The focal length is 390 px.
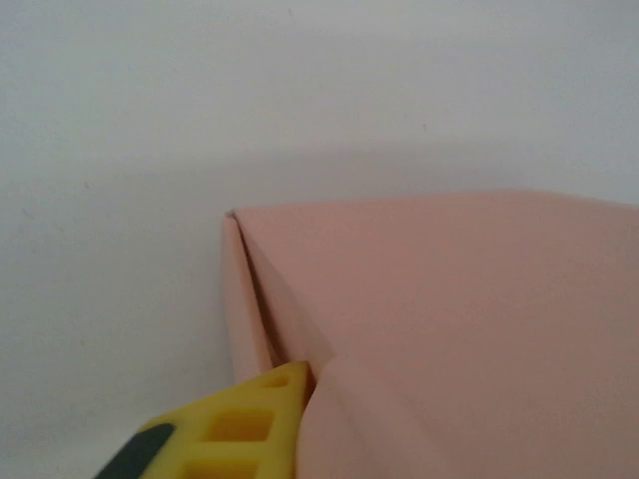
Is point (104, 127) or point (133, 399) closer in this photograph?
point (133, 399)

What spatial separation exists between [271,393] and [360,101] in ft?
0.63

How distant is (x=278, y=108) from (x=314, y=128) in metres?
0.02

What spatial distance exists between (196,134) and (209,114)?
0.54 inches

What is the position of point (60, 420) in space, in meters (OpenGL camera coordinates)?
(-0.089, -0.063, -0.135)

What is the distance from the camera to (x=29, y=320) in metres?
0.14

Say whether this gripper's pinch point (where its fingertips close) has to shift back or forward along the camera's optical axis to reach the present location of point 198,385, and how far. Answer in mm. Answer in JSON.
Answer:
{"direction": "forward", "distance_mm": 59}

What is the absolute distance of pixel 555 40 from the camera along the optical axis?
0.32 meters

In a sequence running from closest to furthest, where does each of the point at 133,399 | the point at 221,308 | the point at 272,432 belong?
the point at 272,432, the point at 133,399, the point at 221,308

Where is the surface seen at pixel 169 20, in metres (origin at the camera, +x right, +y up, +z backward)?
(-0.078, 0.116, -0.205)

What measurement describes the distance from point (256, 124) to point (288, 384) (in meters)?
0.15

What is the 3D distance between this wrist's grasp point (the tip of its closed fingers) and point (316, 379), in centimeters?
0.6

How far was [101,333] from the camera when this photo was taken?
0.15 m

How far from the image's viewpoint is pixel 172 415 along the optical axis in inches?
2.69

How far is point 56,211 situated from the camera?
0.515 feet

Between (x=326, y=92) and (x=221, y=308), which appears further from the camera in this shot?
(x=326, y=92)

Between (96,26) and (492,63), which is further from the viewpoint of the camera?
(492,63)

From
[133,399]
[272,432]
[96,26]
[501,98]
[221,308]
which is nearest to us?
[272,432]

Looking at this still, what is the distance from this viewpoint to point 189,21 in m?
0.21

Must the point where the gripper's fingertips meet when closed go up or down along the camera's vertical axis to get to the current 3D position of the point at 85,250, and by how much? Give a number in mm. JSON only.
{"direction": "up", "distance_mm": 30}

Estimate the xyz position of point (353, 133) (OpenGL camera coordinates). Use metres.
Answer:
(0.021, 0.059, -0.219)

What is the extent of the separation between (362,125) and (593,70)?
0.776 feet

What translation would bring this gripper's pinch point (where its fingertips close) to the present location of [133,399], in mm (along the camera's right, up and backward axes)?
(-70, -25, -51)

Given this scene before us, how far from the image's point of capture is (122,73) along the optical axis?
18.6cm

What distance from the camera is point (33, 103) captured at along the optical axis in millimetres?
168

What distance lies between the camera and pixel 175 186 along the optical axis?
0.578 ft

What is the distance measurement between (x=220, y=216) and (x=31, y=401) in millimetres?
97
